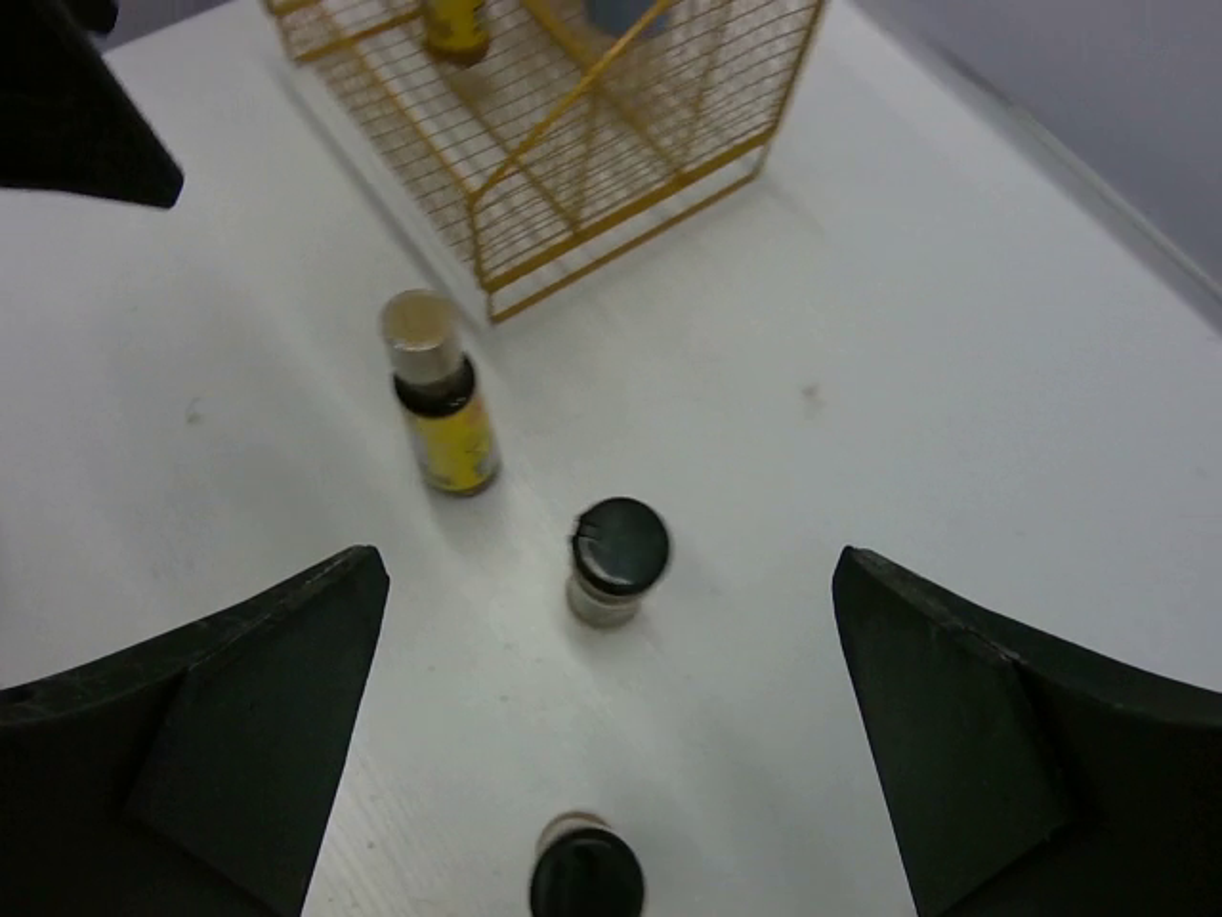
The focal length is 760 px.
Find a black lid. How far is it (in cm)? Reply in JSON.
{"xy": [621, 543], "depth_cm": 30.2}
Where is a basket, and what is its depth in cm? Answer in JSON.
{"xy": [558, 182], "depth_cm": 49.1}
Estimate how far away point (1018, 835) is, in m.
0.079
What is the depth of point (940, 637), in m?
0.098
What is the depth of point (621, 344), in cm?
45.4
